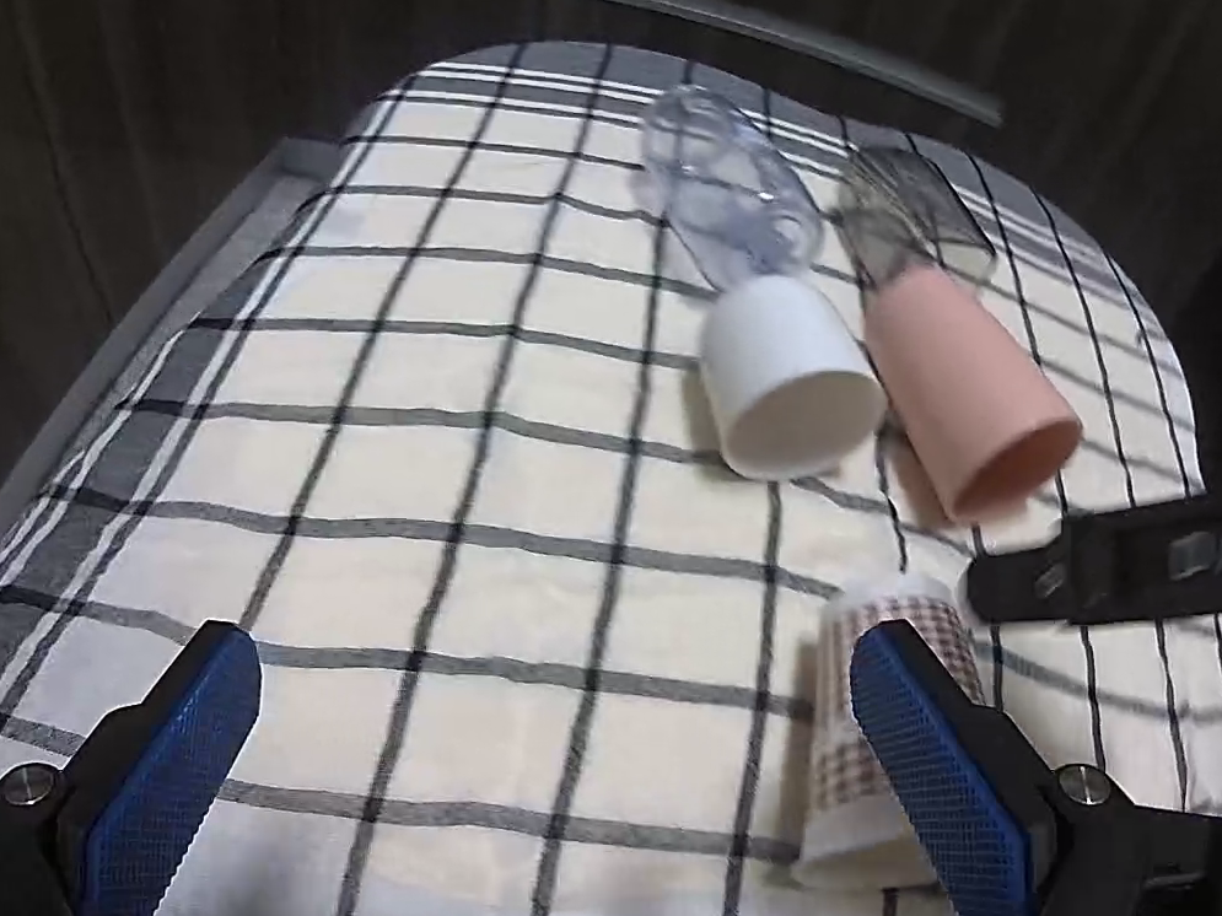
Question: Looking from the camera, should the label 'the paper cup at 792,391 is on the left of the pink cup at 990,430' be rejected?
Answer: no

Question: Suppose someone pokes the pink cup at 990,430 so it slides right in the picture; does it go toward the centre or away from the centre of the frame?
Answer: away from the centre

